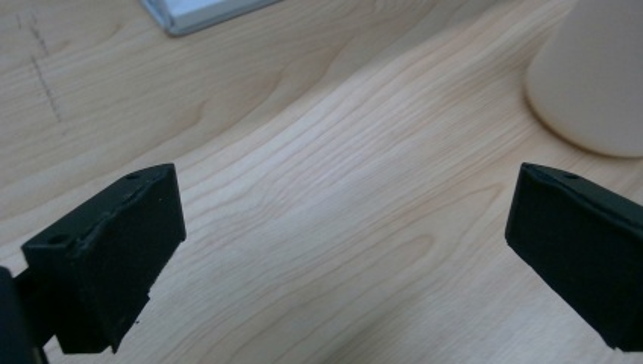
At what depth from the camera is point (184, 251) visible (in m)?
0.146

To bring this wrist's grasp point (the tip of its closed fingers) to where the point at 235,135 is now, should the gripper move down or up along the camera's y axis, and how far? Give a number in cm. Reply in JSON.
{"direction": "up", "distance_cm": 2.7}

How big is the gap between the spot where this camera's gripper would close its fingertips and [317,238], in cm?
5.0

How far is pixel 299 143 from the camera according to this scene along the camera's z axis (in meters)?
0.180

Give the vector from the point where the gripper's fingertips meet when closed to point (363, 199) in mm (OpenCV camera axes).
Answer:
(11, 7, 54)

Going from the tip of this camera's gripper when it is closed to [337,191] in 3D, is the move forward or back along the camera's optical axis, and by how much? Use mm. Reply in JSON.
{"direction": "forward", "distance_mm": 55}

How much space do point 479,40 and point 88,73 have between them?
263 millimetres

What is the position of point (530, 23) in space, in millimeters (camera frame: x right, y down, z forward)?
(164, -125, 256)

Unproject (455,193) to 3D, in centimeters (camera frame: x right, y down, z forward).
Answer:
(6.9, 0.6, 17.0)

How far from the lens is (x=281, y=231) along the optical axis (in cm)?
15.4

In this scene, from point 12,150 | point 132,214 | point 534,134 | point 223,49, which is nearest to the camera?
point 132,214

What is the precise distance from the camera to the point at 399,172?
175 mm

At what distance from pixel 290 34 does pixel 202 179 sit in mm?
125

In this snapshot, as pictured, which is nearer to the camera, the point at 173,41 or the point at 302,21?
the point at 173,41

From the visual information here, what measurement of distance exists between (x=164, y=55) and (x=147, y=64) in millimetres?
12

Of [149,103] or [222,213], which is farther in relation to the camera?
[149,103]

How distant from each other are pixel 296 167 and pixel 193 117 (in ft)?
0.217

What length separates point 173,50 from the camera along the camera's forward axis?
0.691ft

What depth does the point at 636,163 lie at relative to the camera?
187 mm

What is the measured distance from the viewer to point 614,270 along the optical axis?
60 mm

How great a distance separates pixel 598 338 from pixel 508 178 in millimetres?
80

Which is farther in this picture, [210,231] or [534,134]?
[534,134]

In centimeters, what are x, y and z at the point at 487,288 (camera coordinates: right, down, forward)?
(7.3, 4.7, 14.5)

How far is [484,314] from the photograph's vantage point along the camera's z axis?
139 millimetres

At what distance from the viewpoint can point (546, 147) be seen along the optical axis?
0.621 feet

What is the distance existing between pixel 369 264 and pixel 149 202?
103 millimetres

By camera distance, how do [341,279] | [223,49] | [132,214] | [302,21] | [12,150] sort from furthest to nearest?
1. [302,21]
2. [223,49]
3. [12,150]
4. [341,279]
5. [132,214]
